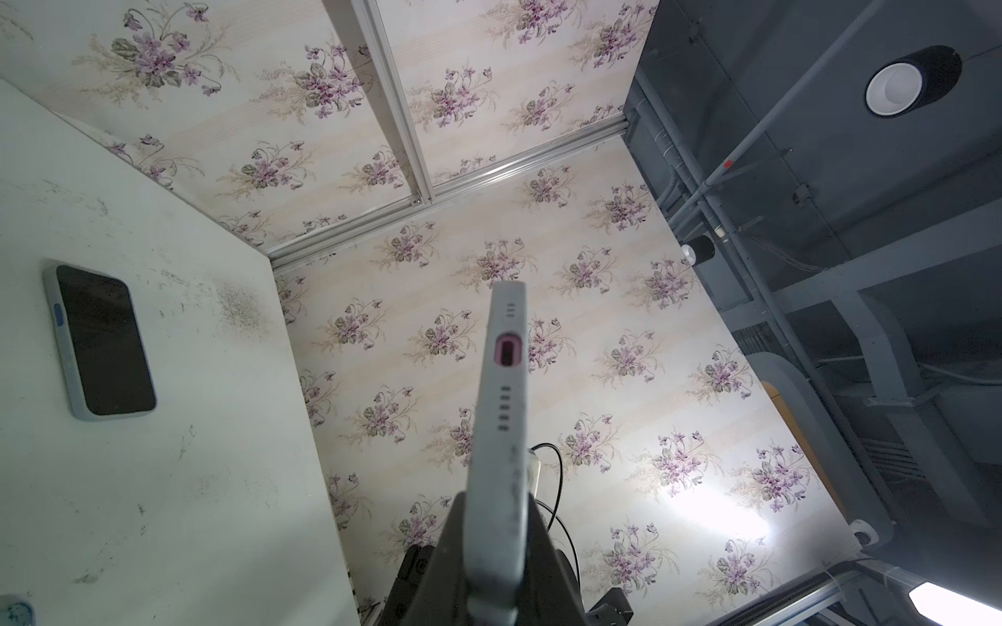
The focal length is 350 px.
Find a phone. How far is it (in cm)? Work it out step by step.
Position in the image: (102, 355)
Opposite edges: (84, 269), (116, 418)
Size in the image = √((116 - 84)² + (418 - 269)²) = 152 px
Real size ≈ 14.9 cm
Distance from the camera = focal length · real size / size in the image = 350 · 14.9 / 152 = 34.3 cm
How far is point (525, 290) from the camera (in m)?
0.099
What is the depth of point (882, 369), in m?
1.836
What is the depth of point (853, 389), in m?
2.120
